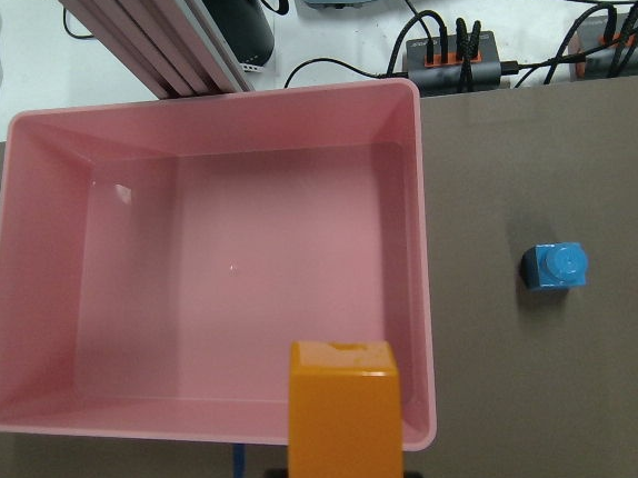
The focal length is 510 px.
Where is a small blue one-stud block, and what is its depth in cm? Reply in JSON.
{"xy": [552, 267], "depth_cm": 36.0}
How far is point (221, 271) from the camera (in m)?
0.458
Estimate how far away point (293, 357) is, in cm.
15.2
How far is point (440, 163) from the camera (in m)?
0.445
